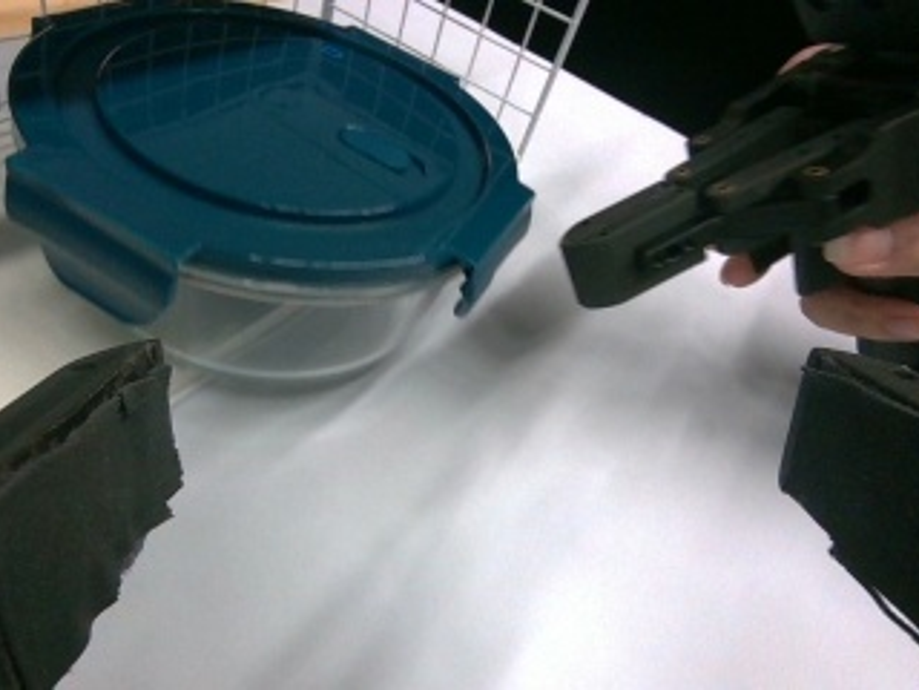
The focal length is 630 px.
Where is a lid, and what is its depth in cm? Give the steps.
Pixel: (251, 148)
Edge pixels: (10, 162), (515, 162)
Span in the image = 515 - 10 = 505 px
Actual span ≈ 14.2 cm
Depth = focal length * actual span / span in the image = 630 * 14.2 / 505 = 17.7 cm
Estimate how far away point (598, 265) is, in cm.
18.6
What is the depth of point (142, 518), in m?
0.077
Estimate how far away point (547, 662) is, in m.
0.181
